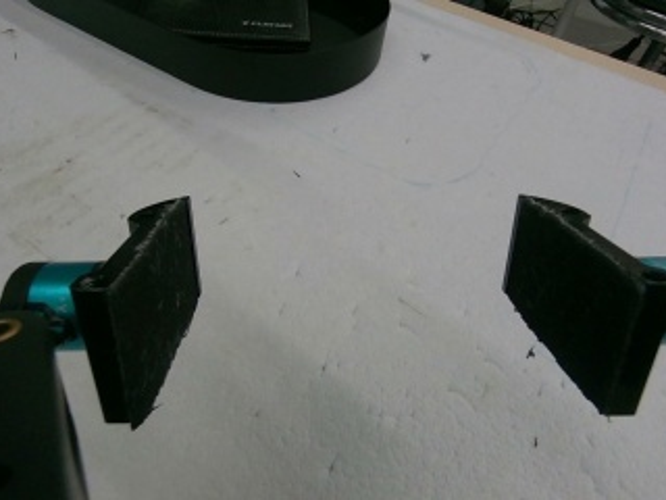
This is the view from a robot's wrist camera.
From where the picture was taken, the spot at <279, 288> is about 0.179 metres away.
From where the picture was taken, the spot at <75, 307> is about 0.071 metres away.
From where the picture was taken, the spot at <556, 411> is about 0.159 metres away.
